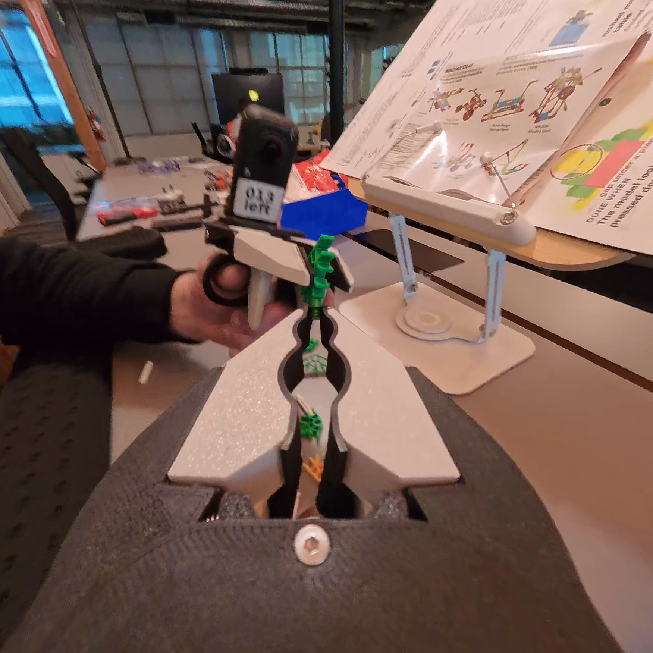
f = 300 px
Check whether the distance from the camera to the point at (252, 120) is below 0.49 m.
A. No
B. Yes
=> B. Yes
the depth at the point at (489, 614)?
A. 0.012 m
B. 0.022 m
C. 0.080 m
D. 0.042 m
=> D. 0.042 m
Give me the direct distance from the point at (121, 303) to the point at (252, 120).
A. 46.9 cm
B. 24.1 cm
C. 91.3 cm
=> B. 24.1 cm
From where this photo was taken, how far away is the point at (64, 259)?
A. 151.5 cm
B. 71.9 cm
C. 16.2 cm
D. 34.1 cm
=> D. 34.1 cm
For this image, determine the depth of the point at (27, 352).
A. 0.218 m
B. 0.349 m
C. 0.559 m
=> B. 0.349 m
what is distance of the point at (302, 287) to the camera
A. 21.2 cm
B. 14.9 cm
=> B. 14.9 cm
